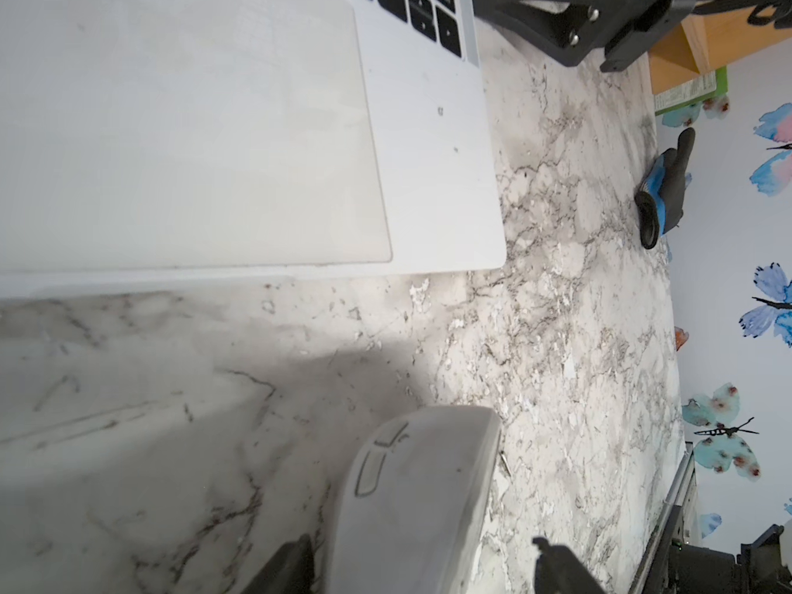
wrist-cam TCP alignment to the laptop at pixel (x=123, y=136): Left: 65 millimeters, up: 86 millimeters.
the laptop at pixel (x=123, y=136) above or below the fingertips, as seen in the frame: Above.
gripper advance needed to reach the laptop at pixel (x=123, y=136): 33 millimeters.
